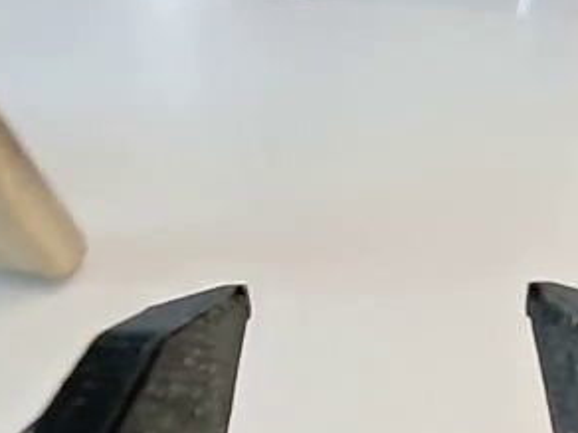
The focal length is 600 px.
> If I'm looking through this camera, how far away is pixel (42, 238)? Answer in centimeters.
Somewhere near 20.3 centimeters.
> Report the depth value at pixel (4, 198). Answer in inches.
Around 7.5 inches.
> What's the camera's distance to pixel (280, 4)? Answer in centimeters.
The depth is 46.0 centimeters.
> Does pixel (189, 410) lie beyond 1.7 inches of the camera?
yes
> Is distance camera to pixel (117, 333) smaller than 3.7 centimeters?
no
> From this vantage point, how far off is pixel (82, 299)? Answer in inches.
Looks like 8.1 inches.
